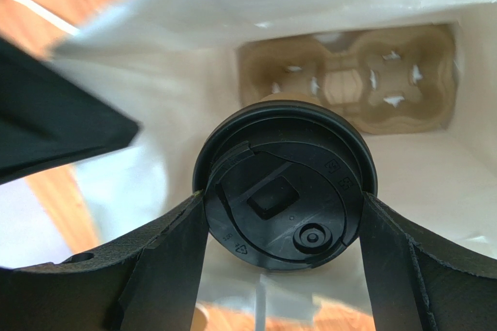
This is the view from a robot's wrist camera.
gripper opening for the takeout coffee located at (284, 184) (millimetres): 77
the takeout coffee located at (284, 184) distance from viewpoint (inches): 5.3
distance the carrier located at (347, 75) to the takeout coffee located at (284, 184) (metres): 0.223
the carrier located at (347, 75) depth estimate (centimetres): 32.4
